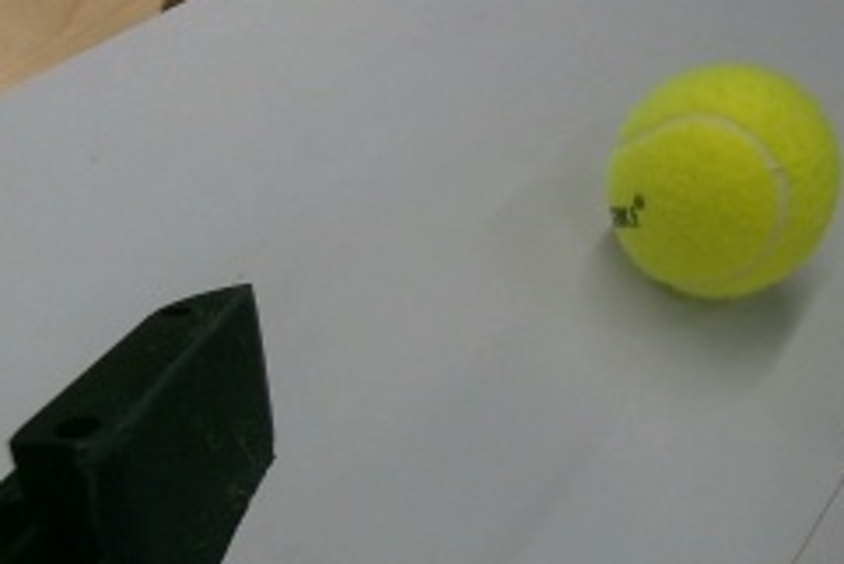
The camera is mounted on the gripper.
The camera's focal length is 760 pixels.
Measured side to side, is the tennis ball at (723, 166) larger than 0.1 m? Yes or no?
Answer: no
